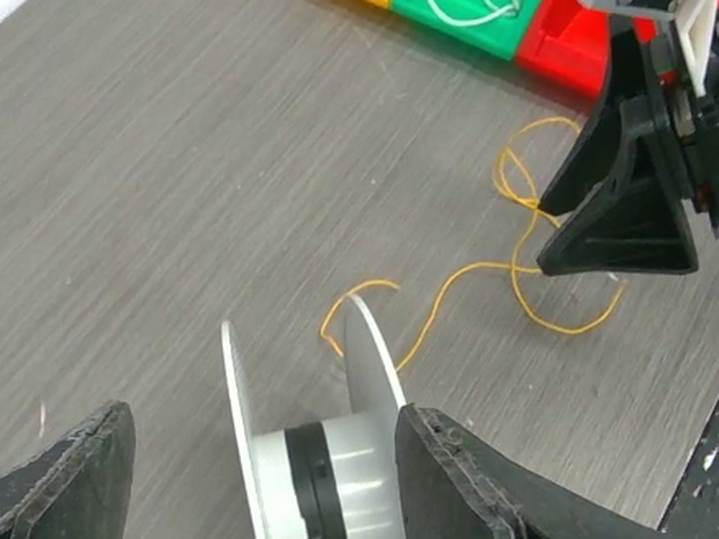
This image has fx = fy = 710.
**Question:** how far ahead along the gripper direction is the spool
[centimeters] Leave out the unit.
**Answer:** 7.7

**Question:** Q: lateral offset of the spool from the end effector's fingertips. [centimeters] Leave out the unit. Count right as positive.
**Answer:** 1.6

